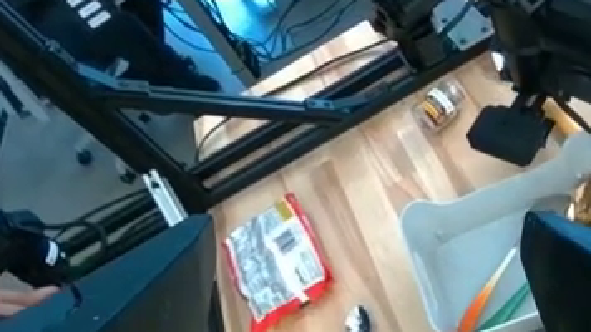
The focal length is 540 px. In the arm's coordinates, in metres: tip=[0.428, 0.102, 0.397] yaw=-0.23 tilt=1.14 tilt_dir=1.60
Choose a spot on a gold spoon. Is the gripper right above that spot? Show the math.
Gold spoon: at (588, 201)
Spot straight below the gripper: below the picture
Error right in the picture ≈ 0.048 m
Error up in the picture ≈ 0.223 m
Picture right, in the arm's axes = (cos(yaw), sin(yaw)) = (cos(-0.23), sin(-0.23)) = (0.974, -0.228)
Picture up, in the arm's axes = (-sin(yaw), cos(yaw)) = (0.228, 0.974)
Move = error right × picture right + error up × picture up = 0.048 × (0.974, -0.228) + 0.223 × (0.228, 0.974) = (0.098, 0.206) m
New position = tip + move = (0.428, 0.102) + (0.098, 0.206) = (0.526, 0.308) m
Distance to move = √(0.098² + 0.206²) = 0.228 m
Lined up (within 0.02 m)? 0.228 ≥ 0.02, so no
